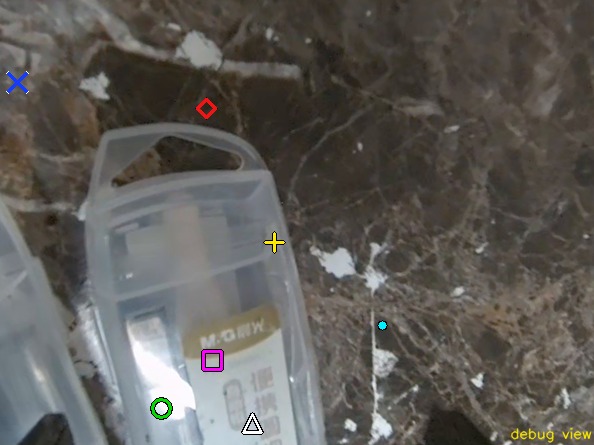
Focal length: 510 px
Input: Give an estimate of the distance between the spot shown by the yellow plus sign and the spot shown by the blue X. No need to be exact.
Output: It comes to 6 centimetres.
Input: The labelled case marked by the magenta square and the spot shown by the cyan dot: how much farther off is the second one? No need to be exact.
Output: 4 centimetres.
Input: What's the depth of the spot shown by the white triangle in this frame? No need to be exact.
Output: About 12 centimetres from the camera.
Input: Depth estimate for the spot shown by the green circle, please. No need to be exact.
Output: It's 12 centimetres away.
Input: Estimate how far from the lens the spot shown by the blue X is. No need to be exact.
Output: 9 centimetres from the camera.
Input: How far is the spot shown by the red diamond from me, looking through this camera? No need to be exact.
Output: Around 11 centimetres.
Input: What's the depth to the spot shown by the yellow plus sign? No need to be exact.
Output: The camera is 11 centimetres from the spot shown by the yellow plus sign.
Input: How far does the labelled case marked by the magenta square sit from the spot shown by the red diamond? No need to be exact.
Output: About 5 centimetres, straight-line.
